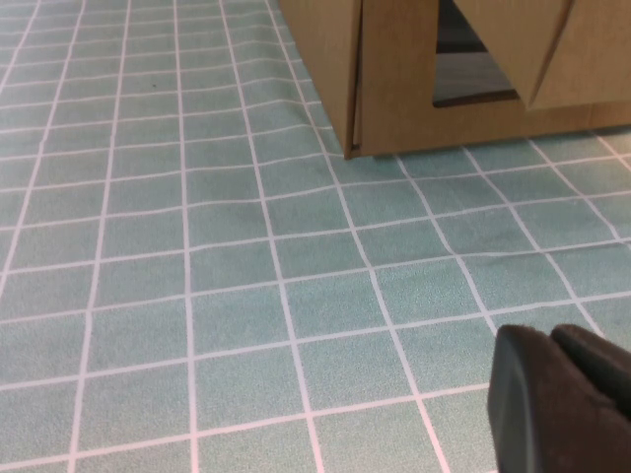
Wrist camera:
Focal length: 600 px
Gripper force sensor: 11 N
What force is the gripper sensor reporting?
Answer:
The gripper force sensor reports 11 N.
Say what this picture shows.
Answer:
The picture shows a brown cardboard box on a green, grid-lined surface, with part of a dark gripper at the edge of the view.
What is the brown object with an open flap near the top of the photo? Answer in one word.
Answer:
Box
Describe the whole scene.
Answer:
A pale green surface with a grid of whitish lines fills most of the view. A brown cardboard box with an open flap stands on it towards the upper right. Part of a dark gripper shows in the lower right corner.
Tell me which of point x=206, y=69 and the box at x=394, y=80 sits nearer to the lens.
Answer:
The box at x=394, y=80
